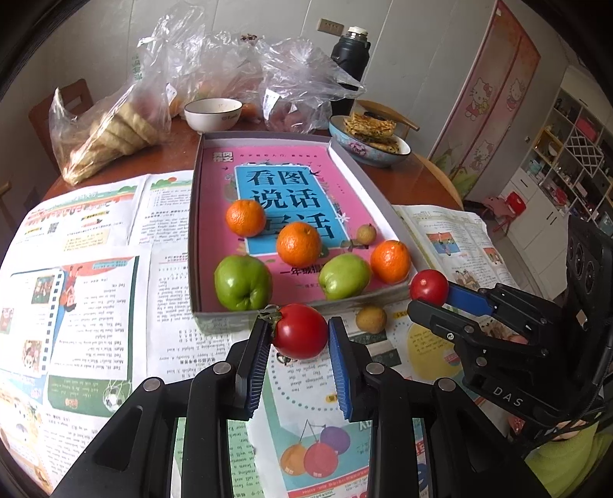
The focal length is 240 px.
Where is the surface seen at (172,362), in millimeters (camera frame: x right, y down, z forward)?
(-104, 87, 148)

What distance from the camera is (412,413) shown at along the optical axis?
0.194 feet

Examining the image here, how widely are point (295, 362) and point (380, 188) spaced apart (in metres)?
0.324

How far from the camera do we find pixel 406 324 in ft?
0.722

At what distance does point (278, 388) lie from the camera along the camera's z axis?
15.6cm

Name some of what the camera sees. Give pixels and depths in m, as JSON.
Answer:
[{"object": "stemmed tomato", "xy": [299, 336], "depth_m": 0.106}]

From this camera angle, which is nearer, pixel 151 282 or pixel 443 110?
pixel 151 282

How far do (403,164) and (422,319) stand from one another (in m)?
0.467

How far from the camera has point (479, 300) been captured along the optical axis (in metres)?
0.146

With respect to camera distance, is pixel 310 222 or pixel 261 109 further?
pixel 261 109

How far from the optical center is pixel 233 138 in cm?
34.2

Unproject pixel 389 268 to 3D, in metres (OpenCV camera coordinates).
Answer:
(0.078, 0.018, 0.215)

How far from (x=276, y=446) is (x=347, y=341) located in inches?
4.46

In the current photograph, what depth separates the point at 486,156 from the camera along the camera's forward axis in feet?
5.295

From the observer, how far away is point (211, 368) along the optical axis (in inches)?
2.82

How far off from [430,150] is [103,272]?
1898 millimetres

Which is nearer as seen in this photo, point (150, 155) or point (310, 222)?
point (310, 222)

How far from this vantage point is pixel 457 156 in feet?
5.152
